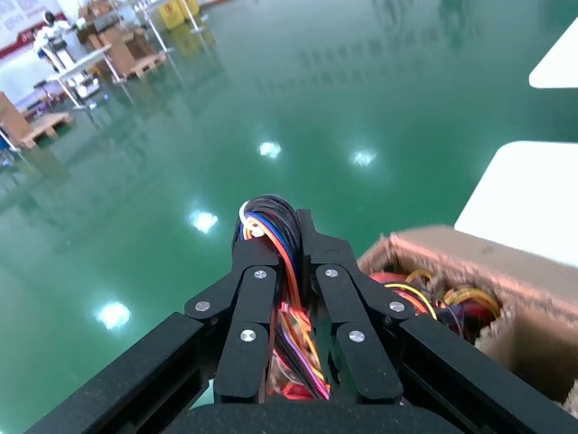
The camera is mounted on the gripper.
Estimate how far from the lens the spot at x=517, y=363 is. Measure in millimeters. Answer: 455 millimeters
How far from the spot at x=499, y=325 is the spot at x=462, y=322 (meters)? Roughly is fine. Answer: 0.03 meters
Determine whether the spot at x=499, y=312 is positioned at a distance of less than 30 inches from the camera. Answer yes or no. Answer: yes
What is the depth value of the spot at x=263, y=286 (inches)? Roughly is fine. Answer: 5 inches
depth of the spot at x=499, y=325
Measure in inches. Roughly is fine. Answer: 16 inches
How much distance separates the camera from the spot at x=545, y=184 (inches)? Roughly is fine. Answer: 33 inches
